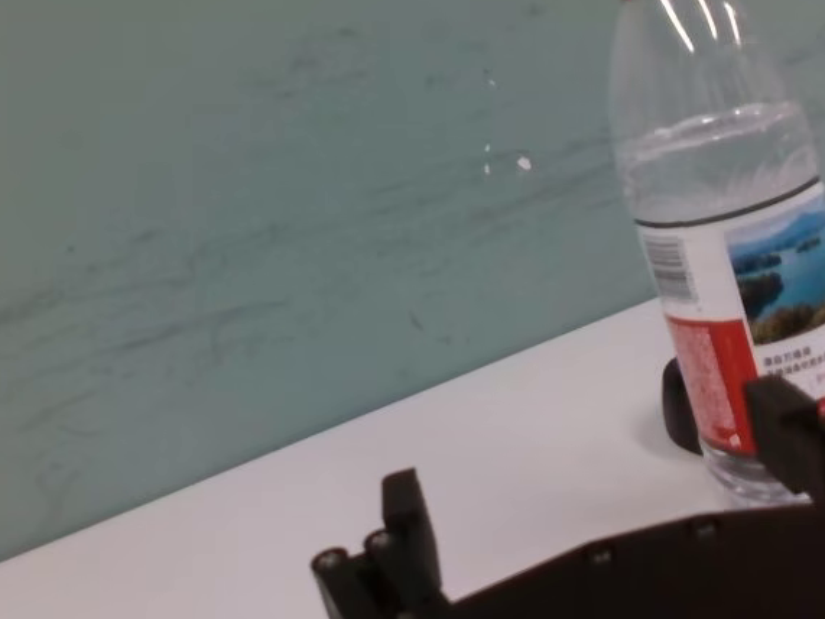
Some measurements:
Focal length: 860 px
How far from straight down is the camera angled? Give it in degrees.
75
